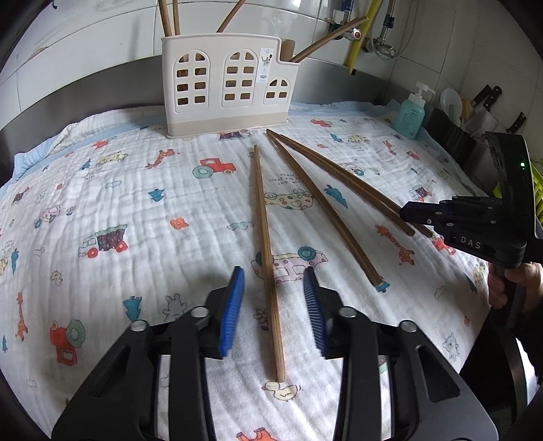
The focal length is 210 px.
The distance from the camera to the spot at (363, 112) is 18.8 inches.
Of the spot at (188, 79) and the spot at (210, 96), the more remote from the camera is the spot at (210, 96).
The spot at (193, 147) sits 9.2 inches from the camera.
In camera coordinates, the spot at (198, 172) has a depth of 8.0 inches.
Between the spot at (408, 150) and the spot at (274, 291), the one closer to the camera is the spot at (274, 291).
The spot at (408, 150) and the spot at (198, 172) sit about 15.8 inches from each other.
